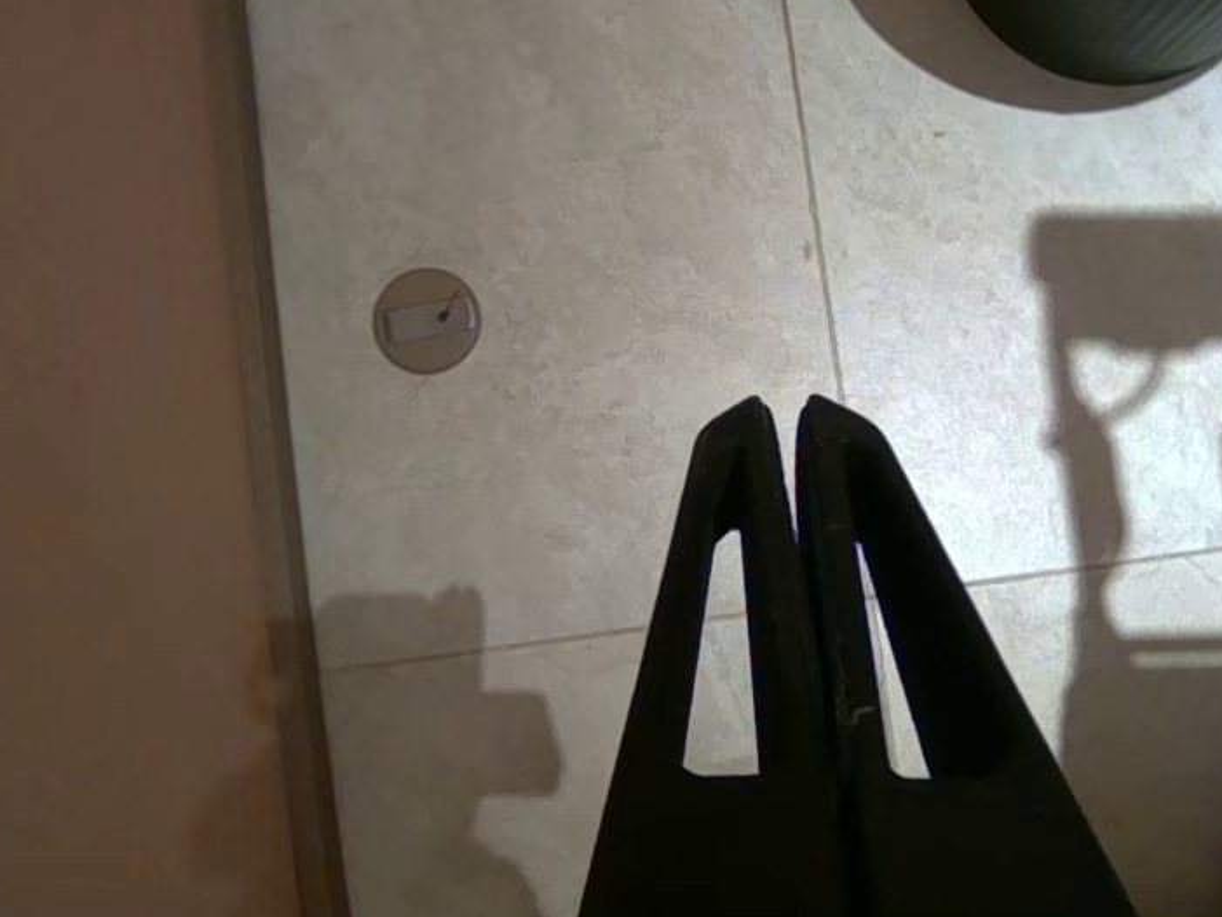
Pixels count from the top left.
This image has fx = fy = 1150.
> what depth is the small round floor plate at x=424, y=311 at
About 631 millimeters.
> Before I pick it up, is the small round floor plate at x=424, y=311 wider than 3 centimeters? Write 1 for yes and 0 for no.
1
